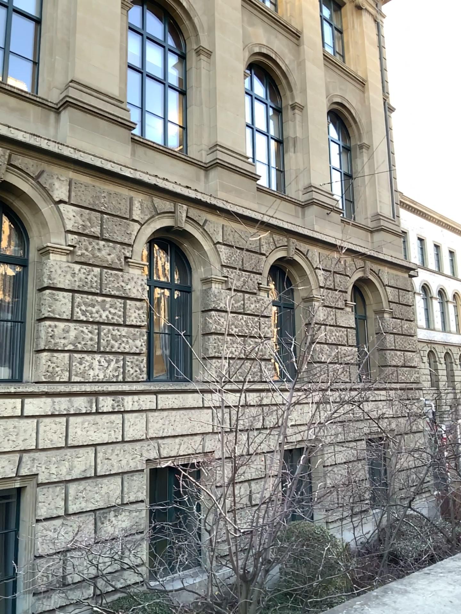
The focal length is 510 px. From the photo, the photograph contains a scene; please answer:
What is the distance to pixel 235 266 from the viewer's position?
7.11ft

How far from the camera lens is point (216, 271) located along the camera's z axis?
2154 mm

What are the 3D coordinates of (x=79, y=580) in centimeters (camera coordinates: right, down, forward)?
(-68, 126, 229)

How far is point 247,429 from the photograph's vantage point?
2055 mm

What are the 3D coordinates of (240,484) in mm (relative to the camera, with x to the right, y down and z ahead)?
(42, 725, 2004)

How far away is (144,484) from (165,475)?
117mm

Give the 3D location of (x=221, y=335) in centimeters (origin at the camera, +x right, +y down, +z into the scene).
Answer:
(-4, 15, 215)

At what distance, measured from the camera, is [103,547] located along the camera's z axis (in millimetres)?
2350

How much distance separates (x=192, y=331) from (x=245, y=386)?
14.2 inches

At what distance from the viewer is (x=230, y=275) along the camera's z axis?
216 cm

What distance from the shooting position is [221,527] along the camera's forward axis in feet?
6.70

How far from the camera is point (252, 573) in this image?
77.9 inches

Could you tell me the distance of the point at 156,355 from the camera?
2518 millimetres

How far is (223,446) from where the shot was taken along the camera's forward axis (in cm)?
233
